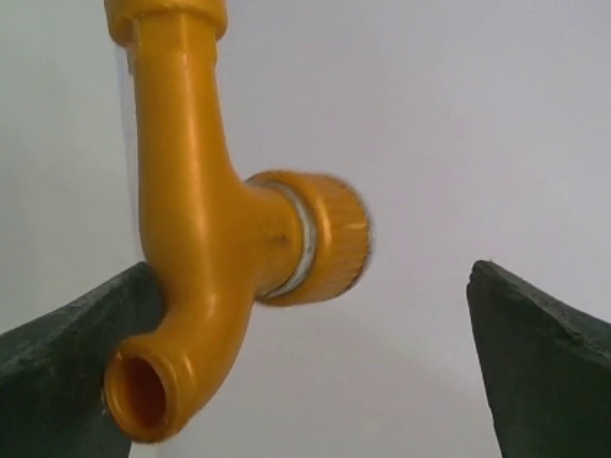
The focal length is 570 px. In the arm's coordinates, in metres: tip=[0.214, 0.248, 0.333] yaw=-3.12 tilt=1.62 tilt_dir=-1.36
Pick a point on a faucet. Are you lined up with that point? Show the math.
Faucet: at (279, 237)
Spot straight below the gripper: (313, 271)
Gap right in the image ≈ -0.021 m
Gap up in the image ≈ -0.009 m, ignoring height (the point only appears above the landing spot because of the viewpoint)
Image right, in the arm's axes = (cos(yaw), sin(yaw)) = (cos(-3.12), sin(-3.12)) = (-1.000, -0.022)
Image up, in the arm's axes = (-sin(yaw), cos(yaw)) = (0.022, -1.000)
Move = gap right · image right + gap up · image up = -0.021 · (-1.000, -0.022) + (-0.009) · (0.022, -1.000) = (0.021, 0.009) m
New position = tip + move = (0.214, 0.248) + (0.021, 0.009) = (0.235, 0.257) m
Length of the move = √(0.021² + 0.009²) = 0.023 m
Lined up (within 0.02 m)? 0.023 ≥ 0.02, so no
